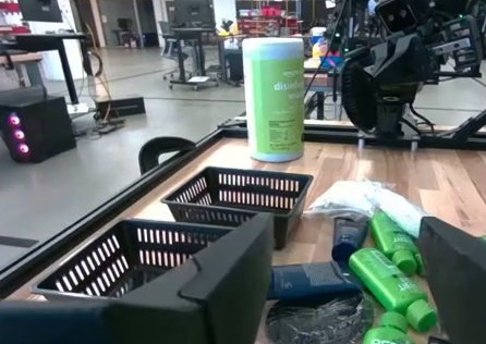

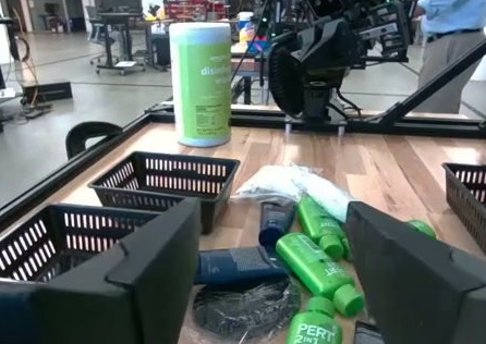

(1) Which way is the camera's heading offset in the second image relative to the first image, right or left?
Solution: right
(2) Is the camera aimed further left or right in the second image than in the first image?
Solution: right
